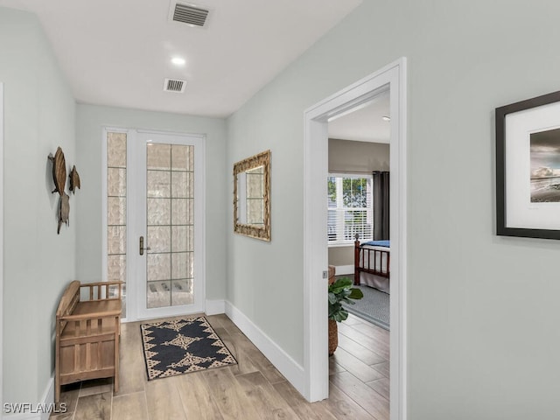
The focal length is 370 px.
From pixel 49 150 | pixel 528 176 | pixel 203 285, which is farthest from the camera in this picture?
pixel 203 285

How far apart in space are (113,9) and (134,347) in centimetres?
295

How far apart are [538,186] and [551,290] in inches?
13.3

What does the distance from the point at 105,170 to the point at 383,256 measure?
4.21 m

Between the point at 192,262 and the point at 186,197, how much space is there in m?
0.85

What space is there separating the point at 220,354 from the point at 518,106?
10.1 ft

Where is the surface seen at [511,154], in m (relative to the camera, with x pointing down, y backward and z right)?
(-0.19, -1.31, 0.81)

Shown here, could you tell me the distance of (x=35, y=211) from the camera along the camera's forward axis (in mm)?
2199

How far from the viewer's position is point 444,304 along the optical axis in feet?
5.21

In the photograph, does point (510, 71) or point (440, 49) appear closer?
point (510, 71)

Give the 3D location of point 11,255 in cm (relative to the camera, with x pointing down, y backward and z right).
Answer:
(26, -211, -151)

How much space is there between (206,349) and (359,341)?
151cm

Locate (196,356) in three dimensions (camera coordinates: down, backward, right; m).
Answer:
(1.33, -3.40, -0.76)

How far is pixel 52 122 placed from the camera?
2.72 metres

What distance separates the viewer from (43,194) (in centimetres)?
238

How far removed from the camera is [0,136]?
80.9 inches

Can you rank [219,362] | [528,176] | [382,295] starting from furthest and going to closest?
[382,295] > [219,362] > [528,176]

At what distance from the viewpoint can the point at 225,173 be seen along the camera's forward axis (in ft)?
15.9

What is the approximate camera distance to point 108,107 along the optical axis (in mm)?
4289

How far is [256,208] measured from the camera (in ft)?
12.3

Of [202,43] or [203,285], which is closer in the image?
[202,43]

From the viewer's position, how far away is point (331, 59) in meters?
2.43

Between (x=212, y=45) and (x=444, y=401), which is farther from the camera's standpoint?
(x=212, y=45)
